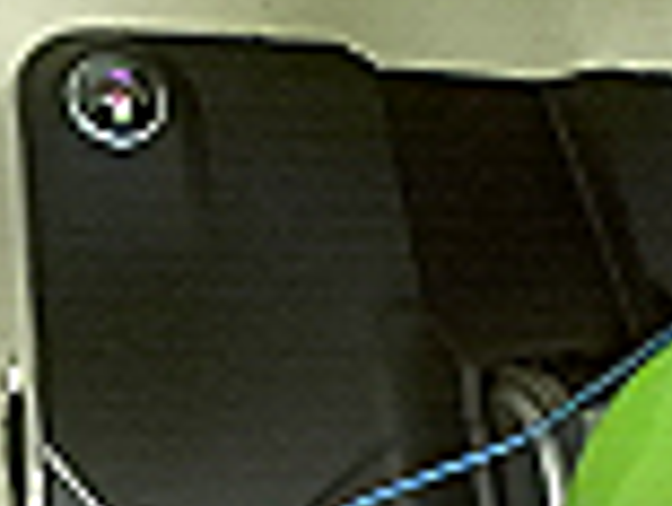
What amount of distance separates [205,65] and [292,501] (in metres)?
0.269

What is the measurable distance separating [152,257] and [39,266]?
2.27 inches

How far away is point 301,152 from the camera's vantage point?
0.507 meters

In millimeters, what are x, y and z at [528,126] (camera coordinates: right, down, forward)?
(156, -103, 635)

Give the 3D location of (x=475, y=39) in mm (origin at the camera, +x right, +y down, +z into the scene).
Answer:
(168, -255, 947)

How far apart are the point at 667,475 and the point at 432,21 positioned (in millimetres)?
869

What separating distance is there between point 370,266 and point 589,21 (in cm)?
68.5

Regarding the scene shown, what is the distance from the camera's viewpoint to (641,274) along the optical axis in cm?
57.1

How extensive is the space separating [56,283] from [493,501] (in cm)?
26.2

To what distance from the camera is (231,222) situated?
18.83 inches

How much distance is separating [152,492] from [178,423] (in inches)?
1.49

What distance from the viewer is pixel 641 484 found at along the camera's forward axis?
0.123 meters

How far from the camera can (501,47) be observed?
3.140 ft

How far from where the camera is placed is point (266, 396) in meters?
0.444

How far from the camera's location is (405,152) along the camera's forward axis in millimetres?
574

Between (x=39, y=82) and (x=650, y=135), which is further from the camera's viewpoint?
(x=650, y=135)

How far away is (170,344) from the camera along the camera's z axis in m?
0.445

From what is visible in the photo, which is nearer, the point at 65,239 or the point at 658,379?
the point at 658,379

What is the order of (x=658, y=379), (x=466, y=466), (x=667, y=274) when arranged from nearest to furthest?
(x=658, y=379) < (x=466, y=466) < (x=667, y=274)

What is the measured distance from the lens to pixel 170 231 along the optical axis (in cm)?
46.8

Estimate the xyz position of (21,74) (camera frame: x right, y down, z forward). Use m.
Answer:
(-0.173, -0.099, 0.471)

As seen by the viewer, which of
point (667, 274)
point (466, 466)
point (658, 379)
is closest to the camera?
point (658, 379)
